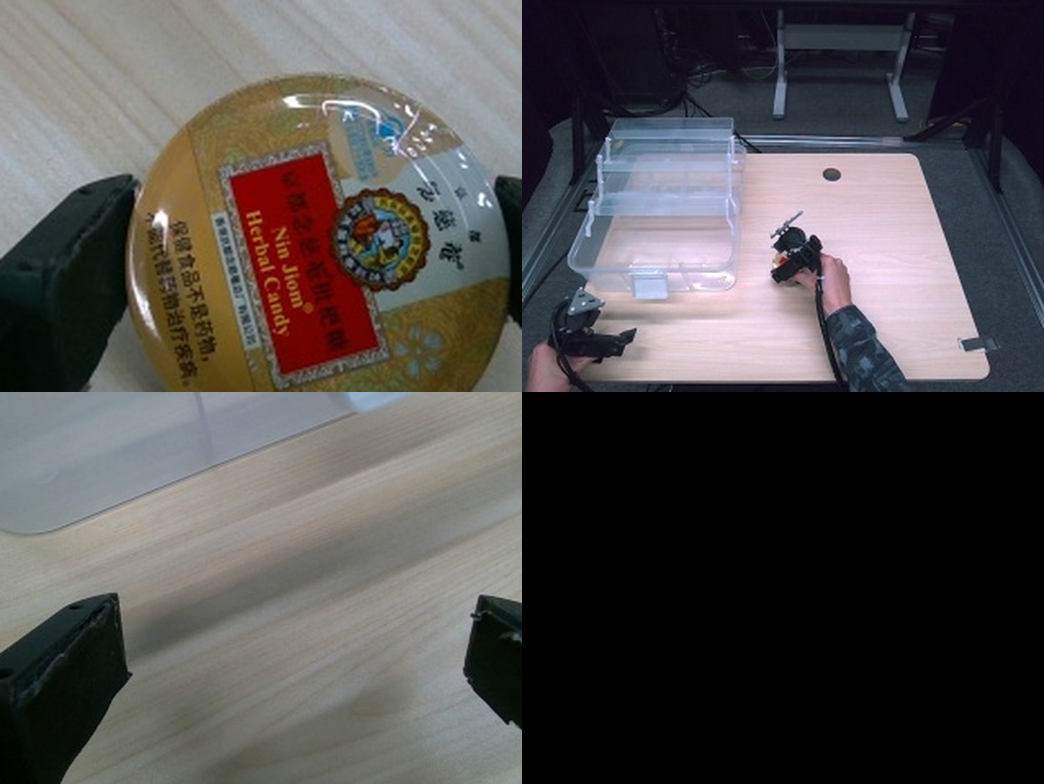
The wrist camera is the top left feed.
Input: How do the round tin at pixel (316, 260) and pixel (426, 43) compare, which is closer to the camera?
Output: The round tin at pixel (316, 260)
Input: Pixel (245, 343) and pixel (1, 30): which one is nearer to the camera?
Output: Pixel (245, 343)
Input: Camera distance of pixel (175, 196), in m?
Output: Approx. 0.080 meters
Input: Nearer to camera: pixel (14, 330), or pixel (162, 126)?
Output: Pixel (14, 330)
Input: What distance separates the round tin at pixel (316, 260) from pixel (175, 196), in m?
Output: Approx. 0.025 meters
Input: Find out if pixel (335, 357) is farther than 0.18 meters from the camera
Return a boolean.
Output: False
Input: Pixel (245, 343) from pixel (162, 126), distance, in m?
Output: Approx. 0.058 meters
